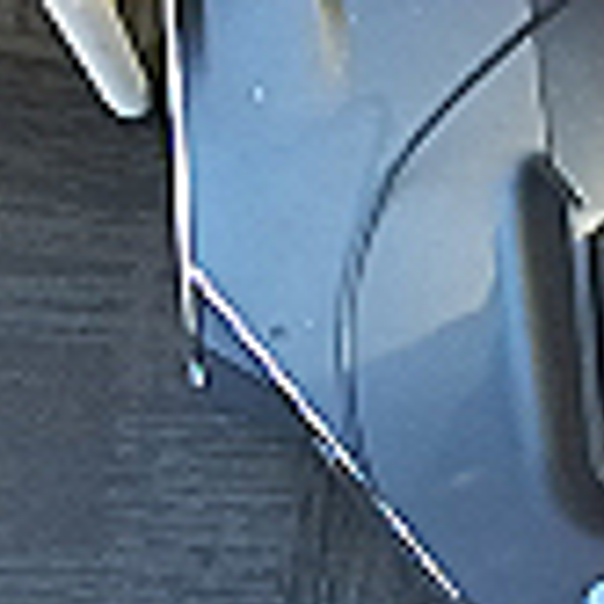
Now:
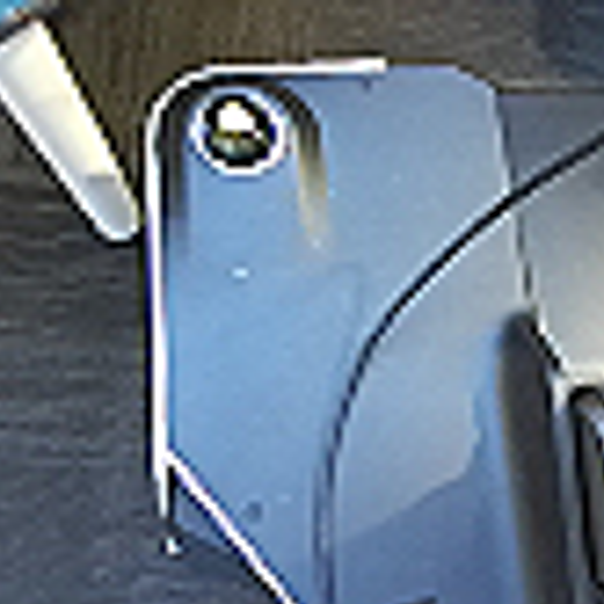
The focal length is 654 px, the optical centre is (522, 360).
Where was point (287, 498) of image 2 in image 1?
[310, 323]
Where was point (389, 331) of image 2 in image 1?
[411, 159]
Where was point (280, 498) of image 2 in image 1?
[303, 323]
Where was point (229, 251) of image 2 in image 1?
[249, 70]
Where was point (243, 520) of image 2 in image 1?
[265, 335]
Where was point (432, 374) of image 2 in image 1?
[452, 211]
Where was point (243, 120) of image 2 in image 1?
out of view
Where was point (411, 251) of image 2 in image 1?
[434, 80]
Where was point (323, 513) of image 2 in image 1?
[345, 337]
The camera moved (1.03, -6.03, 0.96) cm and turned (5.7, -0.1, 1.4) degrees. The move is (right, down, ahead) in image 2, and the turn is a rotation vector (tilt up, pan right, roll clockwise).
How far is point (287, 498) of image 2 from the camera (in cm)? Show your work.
Match in image 1: (310, 323)
Lens distortion: small
Without the rotation = (310, 323) rotated by (-5.7, 0.1, -1.4) degrees = (311, 393)
Shift in y = 393 - 498 = -105 px
Pixels from centre = 393 - 360 = 33 px
Depth = (focal length · move down - pixels from centre · move ahead) / shift = (654 · (-6.03) - 33 · 0.96) / (-105) = (-3943.62 - 31.68) / (-105) = -3975.3 / (-105) = 37.9 cm
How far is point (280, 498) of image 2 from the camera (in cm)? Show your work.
Match in image 1: (303, 323)
Lens distortion: small
Without the rotation = (303, 323) rotated by (-5.7, 0.1, -1.4) degrees = (304, 393)
Shift in y = 393 - 498 = -105 px
Pixels from centre = 393 - 360 = 33 px
Depth = (focal length · move down - pixels from centre · move ahead) / shift = (654 · (-6.03) - 33 · 0.96) / (-105) = (-3943.62 - 31.68) / (-105) = -3975.3 / (-105) = 37.9 cm
